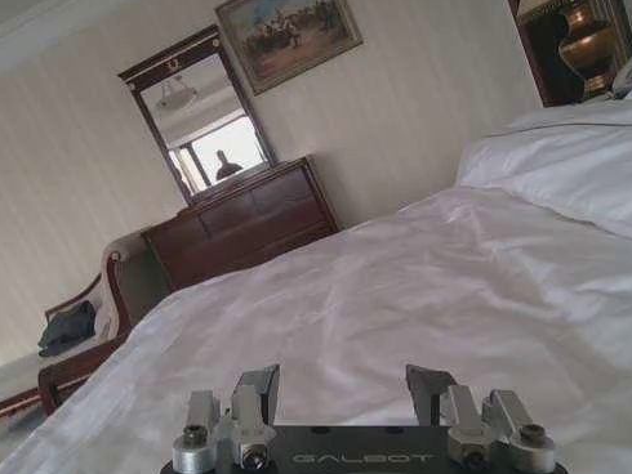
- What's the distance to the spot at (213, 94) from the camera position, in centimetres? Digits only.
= 341.7
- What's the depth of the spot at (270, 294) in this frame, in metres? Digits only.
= 1.145
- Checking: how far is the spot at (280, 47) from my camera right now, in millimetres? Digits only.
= 3372
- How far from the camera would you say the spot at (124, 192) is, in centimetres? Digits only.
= 360.9
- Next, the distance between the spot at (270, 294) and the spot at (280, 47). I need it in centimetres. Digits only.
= 261.9
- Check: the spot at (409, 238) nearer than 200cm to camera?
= yes
